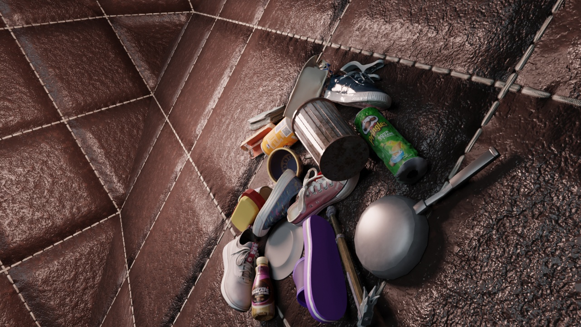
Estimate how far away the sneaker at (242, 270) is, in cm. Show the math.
Edge pixels: (246, 229), (242, 311)
Physical size across the line of sight: about 23.7 cm
Size in the image = sqrt((246 - 242)^2 + (311 - 229)^2) = 82 px
Focal length: about 420 px
Distance from the camera = focal length * physical size / size in the image = 420 * 23.7 / 82 = 121.4 cm
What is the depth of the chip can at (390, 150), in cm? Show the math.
Edge pixels: (358, 113), (420, 179)
Physical size across the line of sight: about 20.1 cm
Size in the image = sqrt((420 - 358)^2 + (179 - 113)^2) = 91 px
Distance from the camera = focal length * physical size / size in the image = 420 * 20.1 / 91 = 92.8 cm
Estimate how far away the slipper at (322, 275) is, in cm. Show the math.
Edge pixels: (317, 215), (326, 323)
Physical size across the line of sight: about 24.5 cm
Size in the image = sqrt((326 - 317)^2 + (323 - 215)^2) = 108 px
Distance from the camera = focal length * physical size / size in the image = 420 * 24.5 / 108 = 95.3 cm
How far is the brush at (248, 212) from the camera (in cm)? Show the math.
Edge pixels: (260, 189), (237, 228)
Physical size across the line of sight: about 13.8 cm
Size in the image = sqrt((260 - 237)^2 + (228 - 189)^2) = 45 px
Distance from the camera = focal length * physical size / size in the image = 420 * 13.8 / 45 = 128.8 cm
